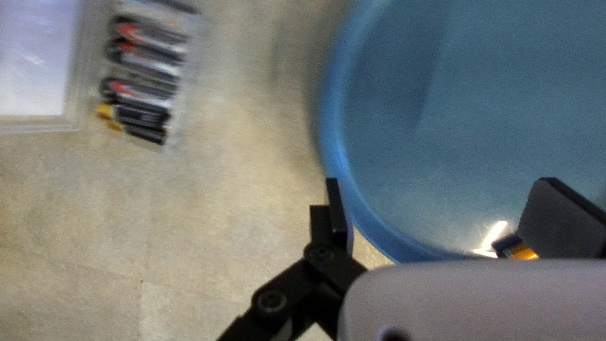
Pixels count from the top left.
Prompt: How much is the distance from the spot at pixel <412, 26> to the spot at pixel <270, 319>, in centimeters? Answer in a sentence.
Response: The segment joining the spot at pixel <412, 26> and the spot at pixel <270, 319> has a length of 19.8 cm.

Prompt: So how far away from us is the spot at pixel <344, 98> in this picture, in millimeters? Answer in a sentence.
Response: Looking through the camera, the spot at pixel <344, 98> is about 221 mm away.

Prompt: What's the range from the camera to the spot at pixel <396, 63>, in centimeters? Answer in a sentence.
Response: The camera is separated from the spot at pixel <396, 63> by 21.6 cm.

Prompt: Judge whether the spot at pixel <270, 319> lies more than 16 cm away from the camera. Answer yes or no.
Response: No.

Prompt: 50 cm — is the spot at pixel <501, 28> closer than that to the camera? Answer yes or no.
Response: Yes.

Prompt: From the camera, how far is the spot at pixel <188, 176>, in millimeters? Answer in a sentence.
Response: The camera is separated from the spot at pixel <188, 176> by 252 mm.

